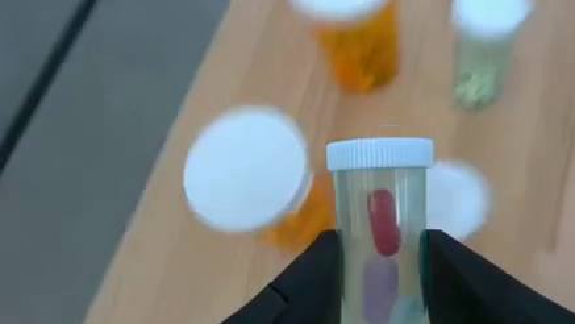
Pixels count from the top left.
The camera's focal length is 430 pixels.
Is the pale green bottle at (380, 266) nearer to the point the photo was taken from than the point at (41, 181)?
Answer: Yes
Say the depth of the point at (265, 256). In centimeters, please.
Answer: About 20 cm
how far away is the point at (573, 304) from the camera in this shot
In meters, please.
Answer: About 0.28 m
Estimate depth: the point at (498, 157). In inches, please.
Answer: About 7 in
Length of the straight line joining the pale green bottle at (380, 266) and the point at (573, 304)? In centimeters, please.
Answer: About 27 cm
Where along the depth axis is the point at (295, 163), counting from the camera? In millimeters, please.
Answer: About 142 mm
